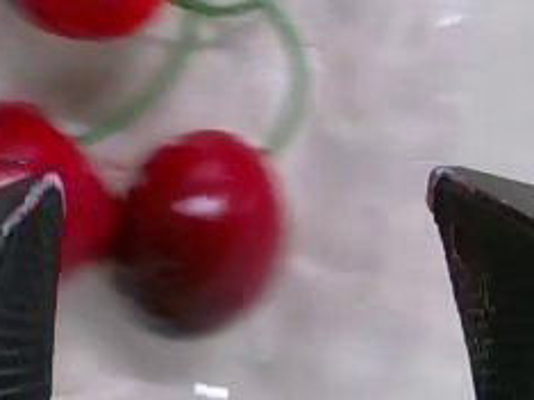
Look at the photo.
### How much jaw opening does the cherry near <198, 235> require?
2.7 centimetres.

